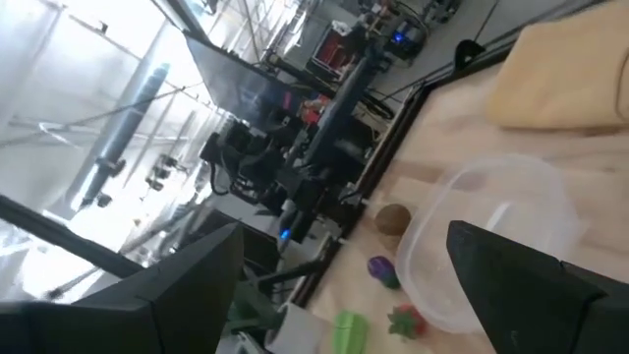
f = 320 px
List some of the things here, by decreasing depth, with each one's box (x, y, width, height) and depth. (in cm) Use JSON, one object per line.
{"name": "black monitor", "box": [185, 31, 119, 99], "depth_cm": 119.5}
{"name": "white cup", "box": [264, 303, 69, 51], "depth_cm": 59.4}
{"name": "brown round toy", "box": [374, 204, 38, 50], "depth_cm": 50.6}
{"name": "purple toy eggplant", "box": [368, 256, 32, 33], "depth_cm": 46.9}
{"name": "red toy strawberry", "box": [388, 305, 40, 34], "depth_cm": 35.2}
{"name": "clear plastic container", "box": [396, 154, 186, 179], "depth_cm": 32.3}
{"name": "folded yellow towel", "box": [486, 0, 143, 129], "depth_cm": 31.3}

